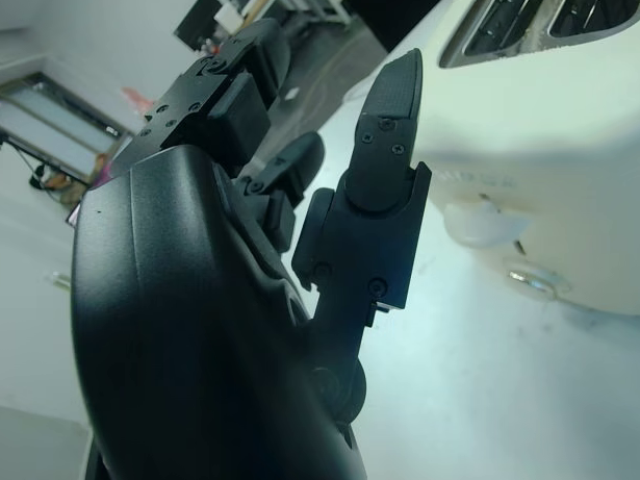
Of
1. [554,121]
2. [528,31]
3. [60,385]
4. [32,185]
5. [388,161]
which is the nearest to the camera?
[388,161]

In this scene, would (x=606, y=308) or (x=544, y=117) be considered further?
(x=606, y=308)

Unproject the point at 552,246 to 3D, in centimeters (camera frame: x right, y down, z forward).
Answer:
(10.8, 0.3, 14.7)

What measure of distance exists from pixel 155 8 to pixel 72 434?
346.1cm

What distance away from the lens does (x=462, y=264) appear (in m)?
0.255

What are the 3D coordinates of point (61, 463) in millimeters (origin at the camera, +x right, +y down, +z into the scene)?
(-1257, 1092, 1463)

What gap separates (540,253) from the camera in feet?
0.518

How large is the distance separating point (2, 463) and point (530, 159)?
85.31 inches

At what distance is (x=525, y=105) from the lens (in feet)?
0.371

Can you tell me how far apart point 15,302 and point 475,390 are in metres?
2.460

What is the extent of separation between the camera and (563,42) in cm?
11.8

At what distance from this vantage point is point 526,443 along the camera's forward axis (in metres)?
0.184

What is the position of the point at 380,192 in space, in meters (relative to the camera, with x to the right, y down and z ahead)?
(0.016, -0.012, 0.080)

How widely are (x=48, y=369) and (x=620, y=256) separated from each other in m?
2.359

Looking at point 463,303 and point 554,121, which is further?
point 463,303

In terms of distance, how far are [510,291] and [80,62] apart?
4.553 m

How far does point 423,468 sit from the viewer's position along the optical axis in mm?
212

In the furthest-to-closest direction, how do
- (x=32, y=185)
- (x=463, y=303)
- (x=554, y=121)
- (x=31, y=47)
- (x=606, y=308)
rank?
(x=31, y=47) → (x=32, y=185) → (x=463, y=303) → (x=606, y=308) → (x=554, y=121)

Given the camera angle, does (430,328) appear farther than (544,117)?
Yes

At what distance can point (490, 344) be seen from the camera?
0.218 m

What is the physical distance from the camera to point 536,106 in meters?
0.110

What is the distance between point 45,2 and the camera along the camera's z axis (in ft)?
9.483

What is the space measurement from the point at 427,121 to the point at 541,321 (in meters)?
0.156
